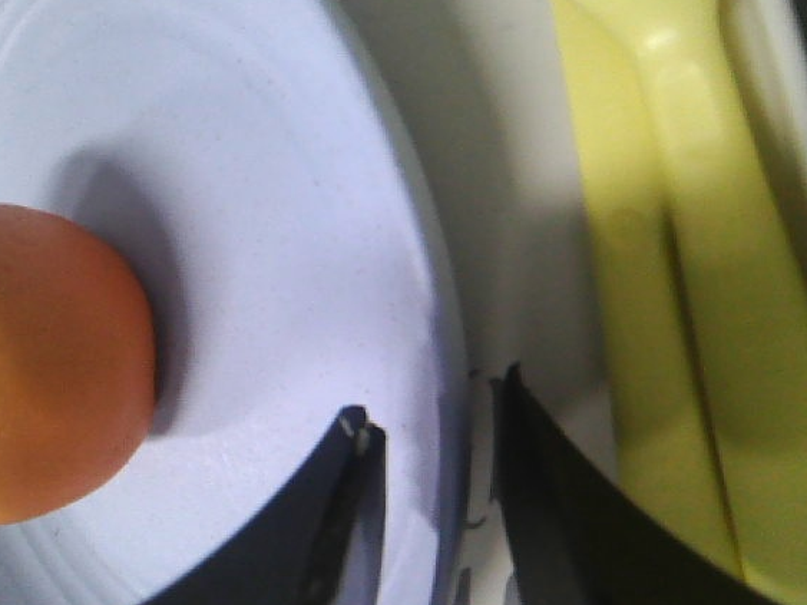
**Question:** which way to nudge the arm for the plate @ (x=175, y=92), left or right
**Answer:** Left.

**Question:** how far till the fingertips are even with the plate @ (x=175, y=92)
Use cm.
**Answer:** 6.7 cm.

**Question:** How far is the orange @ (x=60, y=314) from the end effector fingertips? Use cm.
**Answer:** 8.4 cm.

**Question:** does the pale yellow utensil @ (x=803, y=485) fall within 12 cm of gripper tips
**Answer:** Yes.

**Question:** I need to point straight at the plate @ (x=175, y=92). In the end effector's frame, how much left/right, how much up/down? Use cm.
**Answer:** 6.0 cm to the left, then 5.0 cm up.

